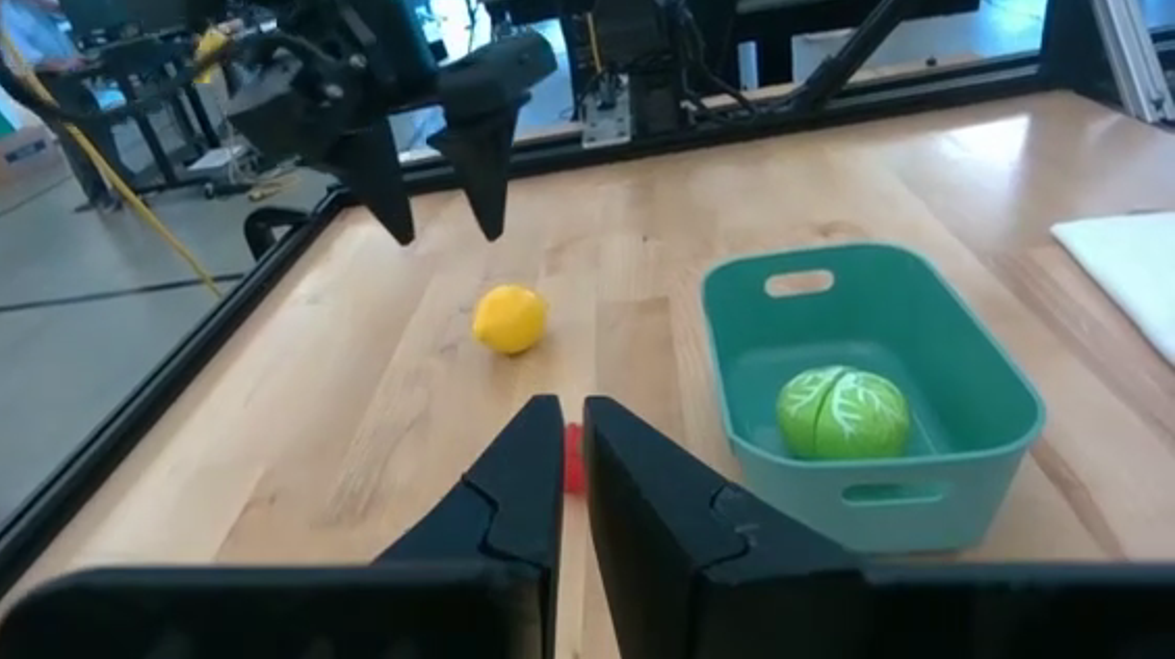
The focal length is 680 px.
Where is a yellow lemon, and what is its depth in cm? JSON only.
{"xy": [512, 306], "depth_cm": 40.9}
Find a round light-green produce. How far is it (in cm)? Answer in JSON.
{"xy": [845, 418], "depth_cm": 26.3}
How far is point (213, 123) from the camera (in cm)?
425.9
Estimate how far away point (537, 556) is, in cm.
6.1
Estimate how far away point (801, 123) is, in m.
0.644
